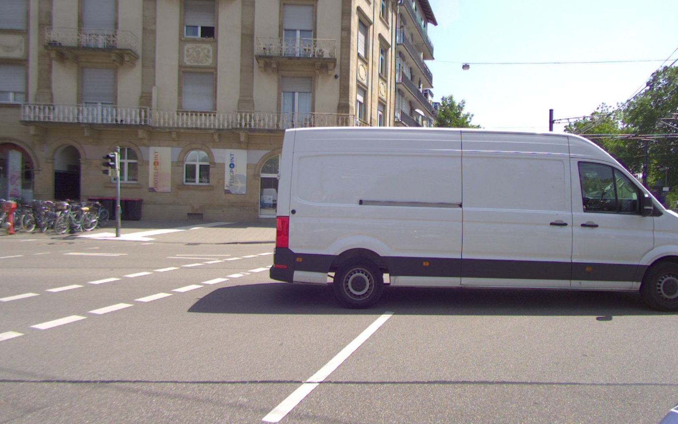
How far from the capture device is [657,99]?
6082 centimetres

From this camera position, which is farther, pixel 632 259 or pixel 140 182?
pixel 140 182

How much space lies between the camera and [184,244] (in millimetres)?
14825

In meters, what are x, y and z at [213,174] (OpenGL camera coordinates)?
(-6.43, 1.87, -21.64)

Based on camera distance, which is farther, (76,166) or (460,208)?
(76,166)

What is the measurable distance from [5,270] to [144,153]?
44.7ft

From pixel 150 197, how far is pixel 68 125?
486cm

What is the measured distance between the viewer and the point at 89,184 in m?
21.5

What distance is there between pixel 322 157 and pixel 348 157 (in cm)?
38

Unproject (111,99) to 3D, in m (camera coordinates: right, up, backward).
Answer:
(-11.65, 5.56, -21.60)

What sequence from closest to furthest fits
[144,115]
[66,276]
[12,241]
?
[66,276], [12,241], [144,115]

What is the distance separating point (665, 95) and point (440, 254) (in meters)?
74.2

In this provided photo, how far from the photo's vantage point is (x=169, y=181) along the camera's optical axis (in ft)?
70.8

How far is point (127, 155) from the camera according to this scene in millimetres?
25973

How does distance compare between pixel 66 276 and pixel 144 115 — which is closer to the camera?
pixel 66 276

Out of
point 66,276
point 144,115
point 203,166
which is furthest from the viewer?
point 203,166

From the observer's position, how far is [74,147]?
70.1ft

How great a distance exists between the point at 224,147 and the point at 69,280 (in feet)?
47.7

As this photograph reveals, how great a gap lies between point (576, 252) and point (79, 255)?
11.6 m

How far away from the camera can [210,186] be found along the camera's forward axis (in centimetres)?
2159

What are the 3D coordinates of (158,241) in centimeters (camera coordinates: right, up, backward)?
(-653, -103, -1535)

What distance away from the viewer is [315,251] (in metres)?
5.92

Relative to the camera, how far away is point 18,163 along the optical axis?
21.7 meters
